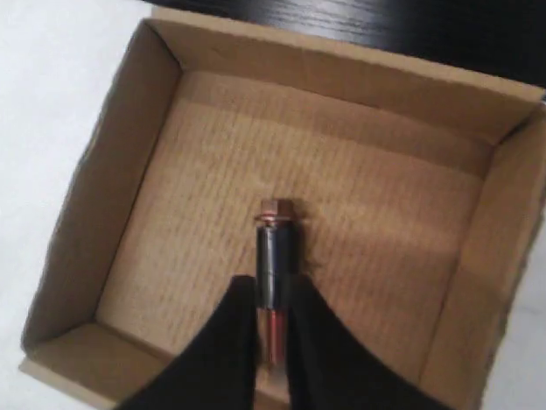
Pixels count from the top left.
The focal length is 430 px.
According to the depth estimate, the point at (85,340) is 196 millimetres from the camera.
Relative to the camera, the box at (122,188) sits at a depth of 201 millimetres.
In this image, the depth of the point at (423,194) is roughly 192 millimetres.
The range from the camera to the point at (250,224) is 204 millimetres.
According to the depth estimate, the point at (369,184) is 196 millimetres from the camera.
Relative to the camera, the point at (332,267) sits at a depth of 197 millimetres.
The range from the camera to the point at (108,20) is 219 millimetres.
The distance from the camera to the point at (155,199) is 212 millimetres.
